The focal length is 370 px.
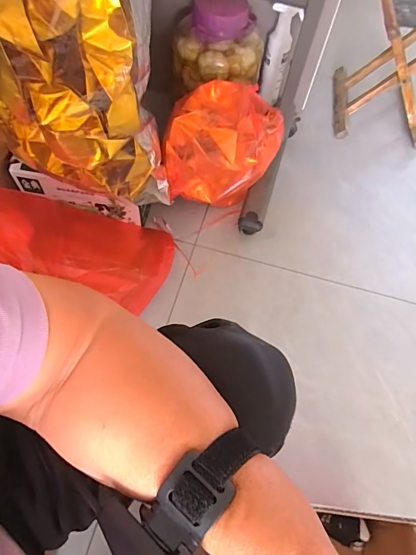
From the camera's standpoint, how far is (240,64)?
2.750ft

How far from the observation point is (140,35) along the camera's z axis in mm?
555

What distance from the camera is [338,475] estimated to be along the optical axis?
64.1 cm

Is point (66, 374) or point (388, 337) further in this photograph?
point (388, 337)

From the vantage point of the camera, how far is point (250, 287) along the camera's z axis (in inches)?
33.69

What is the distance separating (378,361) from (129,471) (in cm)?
70.2

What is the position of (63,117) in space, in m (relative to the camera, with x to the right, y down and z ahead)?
(-0.233, -0.256, 0.600)

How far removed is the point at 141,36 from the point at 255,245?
49.6 centimetres

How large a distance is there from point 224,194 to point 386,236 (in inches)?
17.37

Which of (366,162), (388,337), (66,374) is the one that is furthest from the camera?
(366,162)

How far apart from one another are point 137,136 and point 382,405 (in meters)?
0.713

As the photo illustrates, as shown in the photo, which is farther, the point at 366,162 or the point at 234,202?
the point at 366,162

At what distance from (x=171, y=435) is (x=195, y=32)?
87.3 centimetres

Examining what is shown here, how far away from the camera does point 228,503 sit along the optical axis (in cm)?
19.7

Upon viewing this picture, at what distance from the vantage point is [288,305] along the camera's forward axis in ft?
2.713

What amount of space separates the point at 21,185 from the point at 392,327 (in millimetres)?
893

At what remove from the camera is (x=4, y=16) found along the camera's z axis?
49.1 centimetres

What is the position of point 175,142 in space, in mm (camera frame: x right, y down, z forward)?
(-69, -276, 768)

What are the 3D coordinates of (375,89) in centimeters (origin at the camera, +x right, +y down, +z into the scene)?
(48.0, -53.5, 108.4)

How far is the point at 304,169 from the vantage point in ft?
3.438

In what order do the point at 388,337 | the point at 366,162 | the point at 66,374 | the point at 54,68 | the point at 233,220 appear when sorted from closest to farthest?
the point at 66,374 → the point at 54,68 → the point at 388,337 → the point at 233,220 → the point at 366,162

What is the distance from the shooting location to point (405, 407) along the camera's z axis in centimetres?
73.9

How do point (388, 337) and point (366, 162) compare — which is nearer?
point (388, 337)
